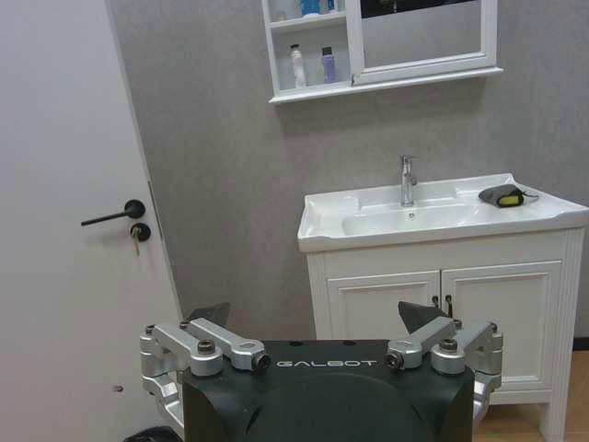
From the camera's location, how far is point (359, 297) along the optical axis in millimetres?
1093

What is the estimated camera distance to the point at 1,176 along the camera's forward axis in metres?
0.898

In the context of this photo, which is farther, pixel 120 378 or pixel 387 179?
pixel 387 179

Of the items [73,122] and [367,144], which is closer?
[73,122]

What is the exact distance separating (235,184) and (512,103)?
1095 millimetres

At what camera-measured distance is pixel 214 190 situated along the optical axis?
1.506 meters

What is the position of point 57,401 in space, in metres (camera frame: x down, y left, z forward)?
(0.533, 0.724, 1.092)

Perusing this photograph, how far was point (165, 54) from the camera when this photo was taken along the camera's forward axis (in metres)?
1.367

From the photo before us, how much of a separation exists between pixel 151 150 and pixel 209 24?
52.8cm

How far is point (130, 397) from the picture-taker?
1.112 meters

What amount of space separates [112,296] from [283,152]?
79.7 centimetres

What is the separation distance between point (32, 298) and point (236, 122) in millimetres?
894

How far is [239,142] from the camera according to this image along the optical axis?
4.723ft

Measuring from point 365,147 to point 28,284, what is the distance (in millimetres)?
1183

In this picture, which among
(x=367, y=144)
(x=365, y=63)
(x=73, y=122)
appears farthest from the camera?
(x=367, y=144)

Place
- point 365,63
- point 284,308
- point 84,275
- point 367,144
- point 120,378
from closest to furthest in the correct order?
point 84,275
point 120,378
point 365,63
point 367,144
point 284,308

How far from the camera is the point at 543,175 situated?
138.5 centimetres

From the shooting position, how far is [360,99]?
1354mm

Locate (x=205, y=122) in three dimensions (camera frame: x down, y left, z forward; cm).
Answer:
(-41.3, 35.5, 142.8)

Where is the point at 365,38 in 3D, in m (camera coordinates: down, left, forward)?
(-0.637, -0.237, 1.216)

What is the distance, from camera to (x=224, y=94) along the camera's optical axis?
54.79 inches

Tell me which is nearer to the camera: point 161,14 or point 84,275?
point 84,275

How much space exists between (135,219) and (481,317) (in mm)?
1036
